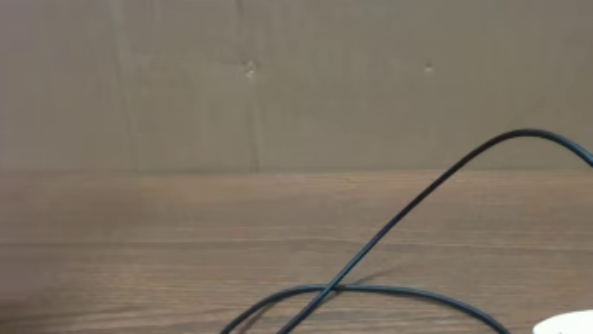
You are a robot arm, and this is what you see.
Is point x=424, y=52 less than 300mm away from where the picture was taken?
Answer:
nope
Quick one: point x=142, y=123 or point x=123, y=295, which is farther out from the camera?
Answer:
Point x=142, y=123, I'd say.
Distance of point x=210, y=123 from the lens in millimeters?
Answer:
Maybe 656mm.
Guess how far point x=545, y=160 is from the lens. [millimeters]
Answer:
Close to 595mm.
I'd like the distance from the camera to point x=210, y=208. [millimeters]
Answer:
Approximately 582mm.
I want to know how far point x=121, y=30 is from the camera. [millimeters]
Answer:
I'd estimate 634mm.
